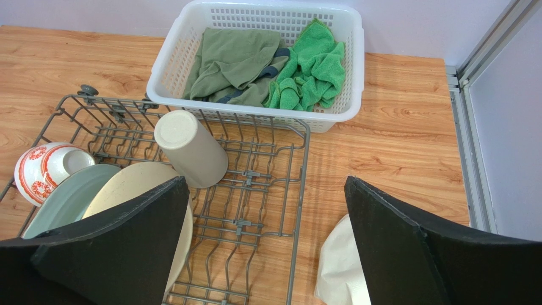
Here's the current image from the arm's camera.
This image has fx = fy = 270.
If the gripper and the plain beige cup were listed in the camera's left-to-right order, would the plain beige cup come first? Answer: yes
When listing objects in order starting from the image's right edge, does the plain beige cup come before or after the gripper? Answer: after
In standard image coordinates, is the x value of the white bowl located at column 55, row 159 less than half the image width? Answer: yes
